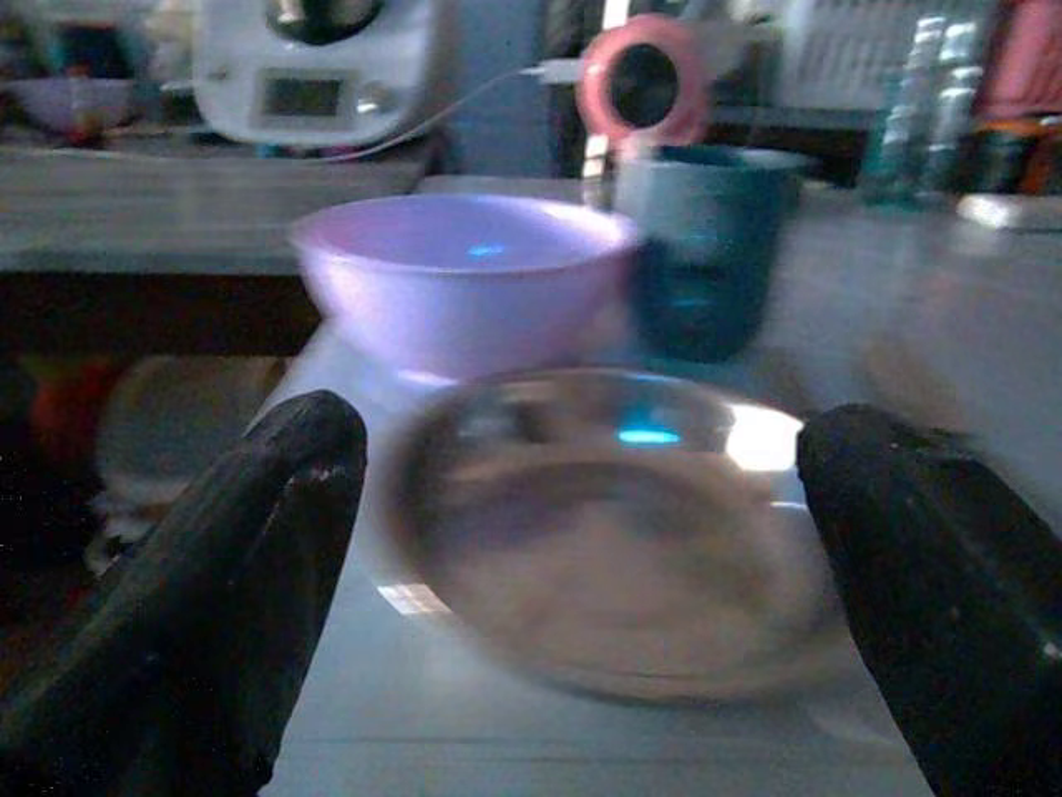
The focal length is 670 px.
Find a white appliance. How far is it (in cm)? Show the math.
Location: (292, 73)
Edge pixels: (193, 73), (452, 73)
Size in pixels = 452 - 193 = 259 px
True size ≈ 31.1 cm
Depth = focal length · true size / size in pixels = 670 · 31.1 / 259 = 80.5 cm
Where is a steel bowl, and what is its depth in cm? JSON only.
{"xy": [606, 522], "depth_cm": 20.7}
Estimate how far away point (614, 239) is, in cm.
30.8
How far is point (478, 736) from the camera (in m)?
0.139
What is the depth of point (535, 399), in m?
0.227
